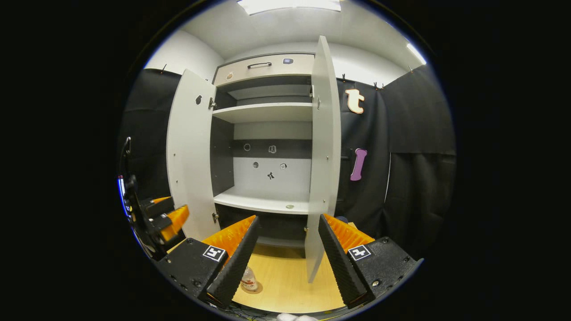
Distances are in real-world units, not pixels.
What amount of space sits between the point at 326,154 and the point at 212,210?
63.6 cm

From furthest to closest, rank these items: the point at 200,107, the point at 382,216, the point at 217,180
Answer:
the point at 382,216
the point at 217,180
the point at 200,107

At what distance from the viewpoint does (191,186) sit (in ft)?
1.497

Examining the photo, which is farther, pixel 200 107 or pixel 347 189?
pixel 347 189

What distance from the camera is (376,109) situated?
33.68 inches

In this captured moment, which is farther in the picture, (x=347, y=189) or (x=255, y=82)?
(x=347, y=189)

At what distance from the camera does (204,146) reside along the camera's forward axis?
0.527 meters

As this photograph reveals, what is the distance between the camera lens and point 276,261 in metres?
0.532

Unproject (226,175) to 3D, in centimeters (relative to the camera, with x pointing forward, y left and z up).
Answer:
(76.3, 36.0, -3.2)

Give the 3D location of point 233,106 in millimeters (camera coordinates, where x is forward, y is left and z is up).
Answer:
(718, 338, 468)

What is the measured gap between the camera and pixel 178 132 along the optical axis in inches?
13.64

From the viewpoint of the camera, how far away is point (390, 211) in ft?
2.901

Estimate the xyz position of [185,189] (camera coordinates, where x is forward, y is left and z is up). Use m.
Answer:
(0.419, 0.404, -0.082)

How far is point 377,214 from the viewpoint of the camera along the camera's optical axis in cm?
100.6

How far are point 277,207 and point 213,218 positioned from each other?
36.9 centimetres

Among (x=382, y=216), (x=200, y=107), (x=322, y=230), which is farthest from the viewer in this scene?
(x=382, y=216)

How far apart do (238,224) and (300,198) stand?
61.9 centimetres

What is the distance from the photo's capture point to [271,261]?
1.749 ft

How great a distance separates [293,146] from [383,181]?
889mm

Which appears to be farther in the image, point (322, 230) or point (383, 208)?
point (383, 208)

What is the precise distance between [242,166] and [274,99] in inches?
21.25

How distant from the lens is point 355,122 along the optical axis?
0.906 m

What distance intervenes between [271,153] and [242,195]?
0.340 m
